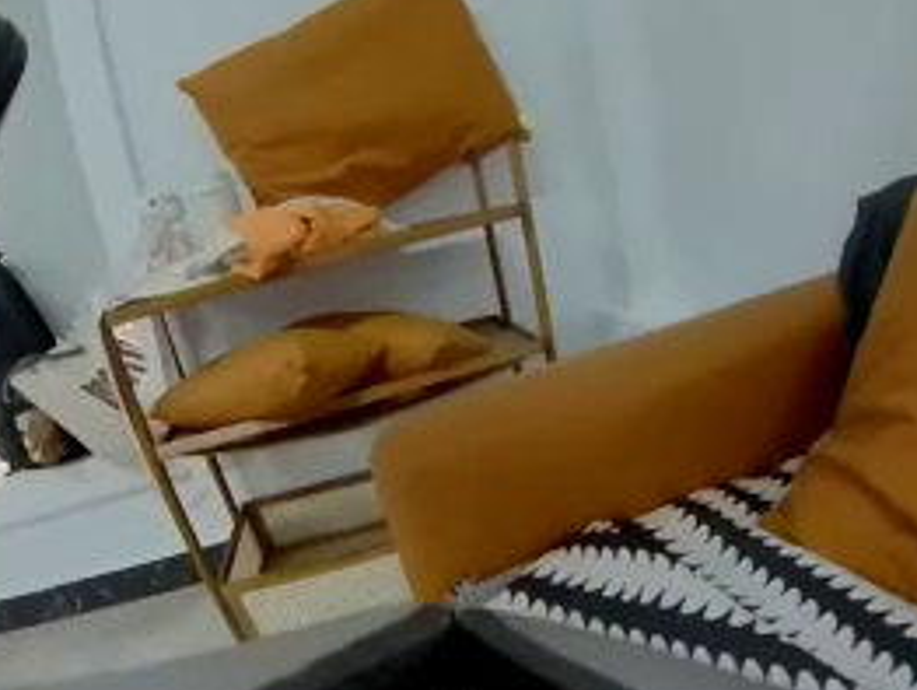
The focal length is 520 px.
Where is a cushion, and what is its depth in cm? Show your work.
Location: (379, 92)
Opposite edges: (310, 19), (404, 196)
Span in pixels = sqrt((404 - 310)**2 + (196 - 19)**2) = 200 px
Physical span ~ 36.6 cm
Distance from the camera = focal length * physical span / span in pixels = 520 * 36.6 / 200 = 95.2 cm
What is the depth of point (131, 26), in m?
0.823
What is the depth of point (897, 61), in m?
0.495
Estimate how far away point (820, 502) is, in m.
0.395
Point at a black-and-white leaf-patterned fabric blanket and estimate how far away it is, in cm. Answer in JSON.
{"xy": [701, 583], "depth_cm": 37.9}
